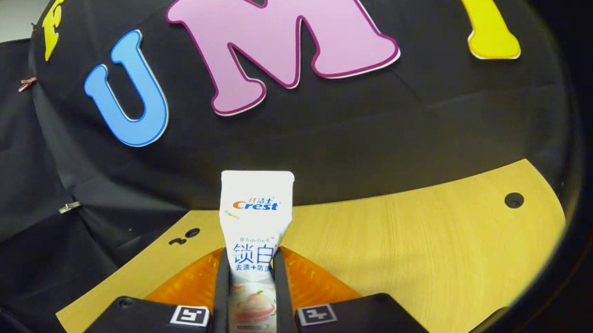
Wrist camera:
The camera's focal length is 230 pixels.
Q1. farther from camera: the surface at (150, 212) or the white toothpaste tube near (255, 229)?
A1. the surface at (150, 212)

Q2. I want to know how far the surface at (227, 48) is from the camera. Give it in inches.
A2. 13.1 inches

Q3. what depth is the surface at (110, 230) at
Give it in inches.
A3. 27.0 inches

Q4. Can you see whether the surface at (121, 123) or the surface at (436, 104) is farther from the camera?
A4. the surface at (121, 123)

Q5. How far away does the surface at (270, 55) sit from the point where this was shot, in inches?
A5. 13.2 inches

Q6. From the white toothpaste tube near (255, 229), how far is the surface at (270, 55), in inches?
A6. 13.1 inches

